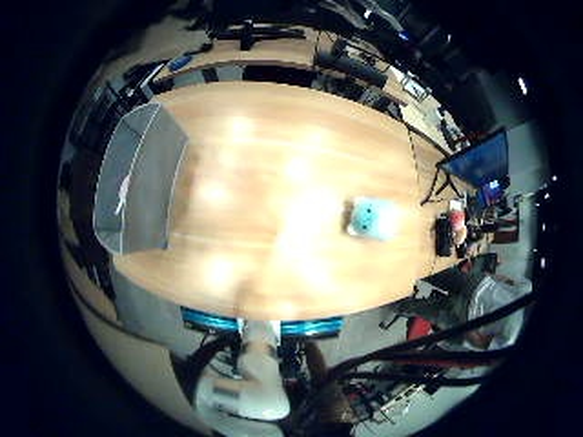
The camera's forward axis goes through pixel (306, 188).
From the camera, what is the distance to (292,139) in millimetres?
373

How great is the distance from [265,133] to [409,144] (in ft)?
1.93

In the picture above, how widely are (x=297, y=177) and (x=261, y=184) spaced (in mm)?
97

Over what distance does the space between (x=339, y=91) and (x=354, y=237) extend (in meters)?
1.40

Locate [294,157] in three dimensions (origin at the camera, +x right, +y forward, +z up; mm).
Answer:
(-25, 366, 120)

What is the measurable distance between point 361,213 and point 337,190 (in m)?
0.10

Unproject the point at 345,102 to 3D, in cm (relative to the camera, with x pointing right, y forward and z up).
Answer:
(15.9, 43.6, 37.4)

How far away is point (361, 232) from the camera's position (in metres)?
0.32

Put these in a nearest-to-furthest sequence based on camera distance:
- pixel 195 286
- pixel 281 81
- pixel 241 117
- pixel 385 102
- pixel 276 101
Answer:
pixel 195 286, pixel 241 117, pixel 276 101, pixel 281 81, pixel 385 102

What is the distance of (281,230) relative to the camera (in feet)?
1.09

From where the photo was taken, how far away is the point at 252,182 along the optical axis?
335 mm

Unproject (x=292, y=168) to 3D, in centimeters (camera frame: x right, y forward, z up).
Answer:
(-2.9, 36.0, 8.7)

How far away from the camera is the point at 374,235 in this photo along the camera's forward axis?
29.8cm

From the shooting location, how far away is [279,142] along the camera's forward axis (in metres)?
0.36

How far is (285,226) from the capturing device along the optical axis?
0.34 metres

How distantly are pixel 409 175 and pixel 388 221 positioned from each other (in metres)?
0.30

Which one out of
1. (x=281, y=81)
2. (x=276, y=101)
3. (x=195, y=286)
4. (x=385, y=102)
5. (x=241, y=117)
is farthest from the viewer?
(x=385, y=102)

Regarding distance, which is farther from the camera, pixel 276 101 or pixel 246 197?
pixel 276 101

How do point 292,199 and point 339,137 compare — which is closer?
point 292,199

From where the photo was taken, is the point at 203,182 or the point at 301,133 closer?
the point at 203,182

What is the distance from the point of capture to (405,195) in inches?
16.81

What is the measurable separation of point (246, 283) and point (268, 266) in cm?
7.3

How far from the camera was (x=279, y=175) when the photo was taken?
1.152 feet
